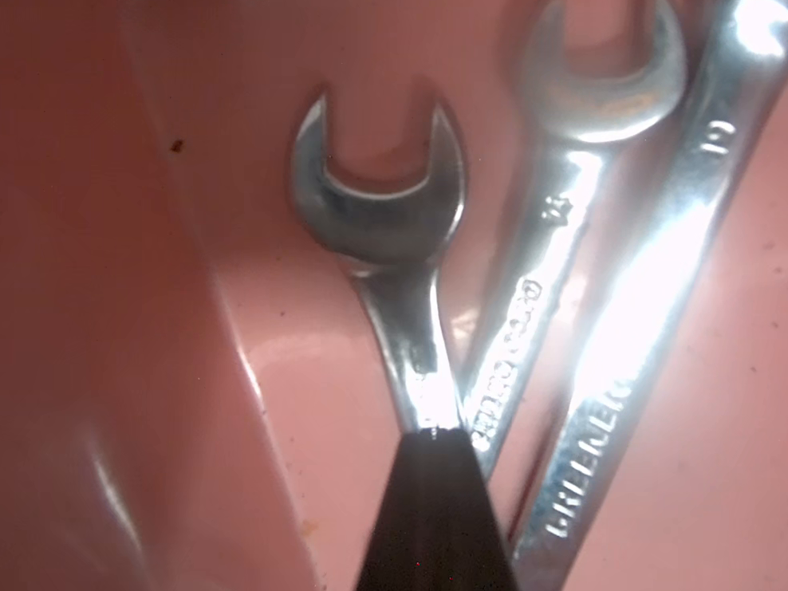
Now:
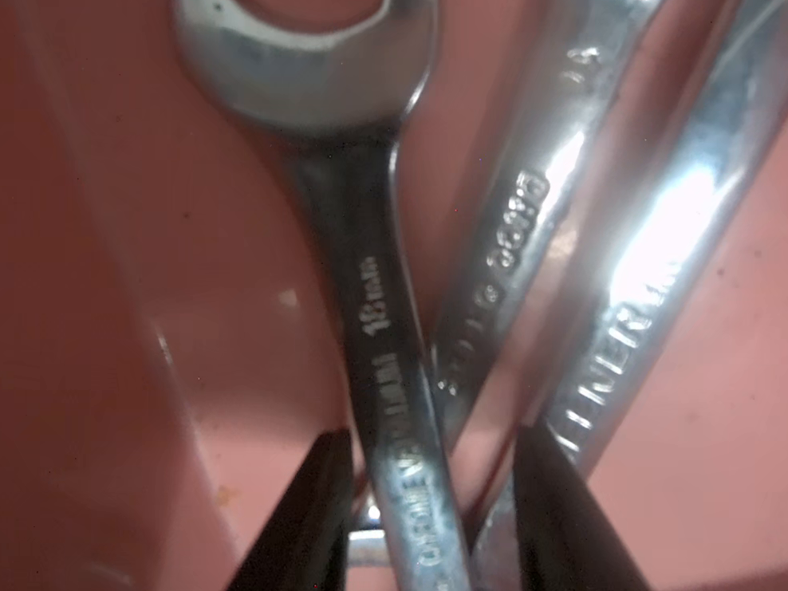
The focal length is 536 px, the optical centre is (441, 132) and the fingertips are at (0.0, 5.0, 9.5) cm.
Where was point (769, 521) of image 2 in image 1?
[764, 561]
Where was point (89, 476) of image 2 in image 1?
[205, 511]
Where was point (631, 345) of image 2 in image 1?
[616, 409]
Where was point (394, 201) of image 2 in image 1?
[435, 305]
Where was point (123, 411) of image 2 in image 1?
[238, 458]
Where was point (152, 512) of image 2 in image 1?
[251, 541]
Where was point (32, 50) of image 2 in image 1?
[185, 206]
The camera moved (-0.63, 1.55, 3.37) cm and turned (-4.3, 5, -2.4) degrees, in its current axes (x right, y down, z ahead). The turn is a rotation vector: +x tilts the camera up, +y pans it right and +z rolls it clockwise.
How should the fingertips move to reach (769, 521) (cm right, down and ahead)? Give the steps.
In image 1: (764, 561)
Lens distortion: small
Corrected for the turn = (764, 561) rotated by (4.3, -5, 2.4) degrees = (673, 493)
Parallax in x = 673 − 769 = -96 px
Pixels from centre = 673 − 441 = 232 px
Depth = (focal length × move right − pixels from centre × move ahead) ÷ parallax = (536 × (-0.63) − 232 × 3.37) ÷ (-96) = (-337.68 − 781.84) ÷ (-96) = -1119.52 ÷ (-96) = 11.7 cm
Right of the camera ≈ 7.2 cm
Down from the camera ≈ 8.0 cm
From the fingertips = (right, down, depth) − fingertips = (7.2, 8.0, 11.7) − (0.0, 5.0, 9.5) = (7.2, 3.0, 2.2) cm
Would the fingertips close on that exact spot? no
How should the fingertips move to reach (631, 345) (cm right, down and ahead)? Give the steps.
In image 1: (616, 409)
Lens distortion: small
Corrected for the turn = (616, 409) rotated by (4.3, -5, 2.4) degrees = (550, 360)
Parallax in x = 550 − 631 = -81 px
Pixels from centre = 550 − 441 = 109 px
Depth = (focal length × move right − pixels from centre × move ahead) ÷ parallax = (536 × (-0.63) − 109 × 3.37) ÷ (-81) = (-337.68 − 367.33) ÷ (-81) = -705.01 ÷ (-81) = 8.7 cm
Right of the camera ≈ 3.1 cm
Down from the camera ≈ 3.2 cm
From the fingertips = (right, down, depth) − fingertips = (3.1, 3.2, 8.7) − (0.0, 5.0, 9.5) = (3.1, -1.8, -0.8) cm
Would the fingertips close on that exact spot? no
